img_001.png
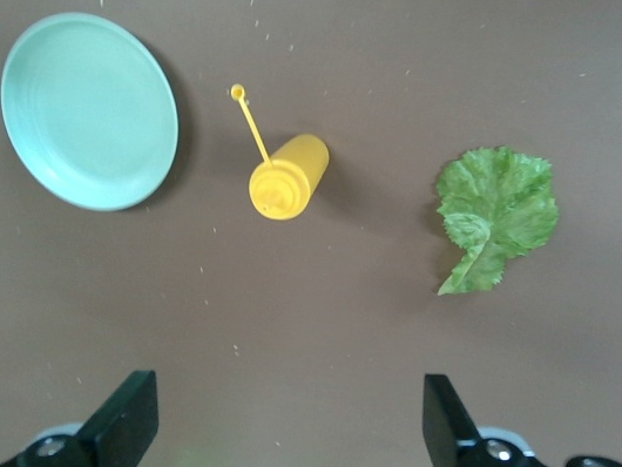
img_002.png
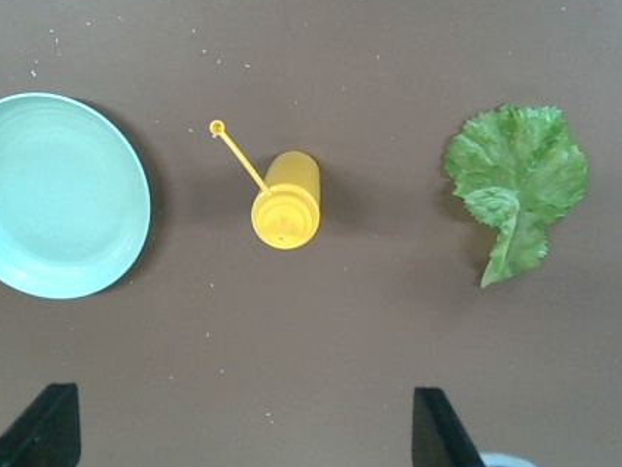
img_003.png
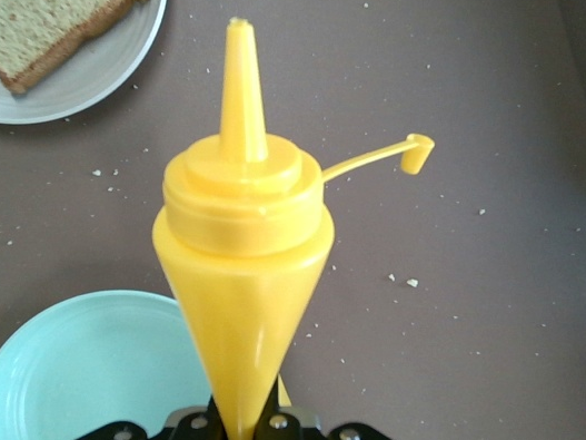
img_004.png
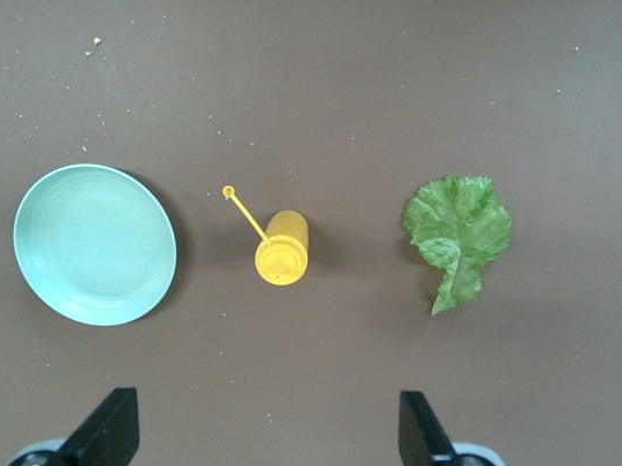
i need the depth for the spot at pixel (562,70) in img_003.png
34.3 centimeters
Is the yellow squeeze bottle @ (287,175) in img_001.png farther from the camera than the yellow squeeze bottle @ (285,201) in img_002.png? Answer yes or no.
no
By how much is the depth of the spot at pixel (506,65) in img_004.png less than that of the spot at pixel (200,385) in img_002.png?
10.3 centimeters
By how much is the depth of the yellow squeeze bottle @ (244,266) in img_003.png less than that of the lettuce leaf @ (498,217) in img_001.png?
36.5 centimeters
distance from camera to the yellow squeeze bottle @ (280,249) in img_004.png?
39.2 centimeters
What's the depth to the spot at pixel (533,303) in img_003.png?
35.0 centimeters
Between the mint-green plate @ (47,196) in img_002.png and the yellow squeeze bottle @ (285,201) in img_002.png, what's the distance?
28.3 centimeters
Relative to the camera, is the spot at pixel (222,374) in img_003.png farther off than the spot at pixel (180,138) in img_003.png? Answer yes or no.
no
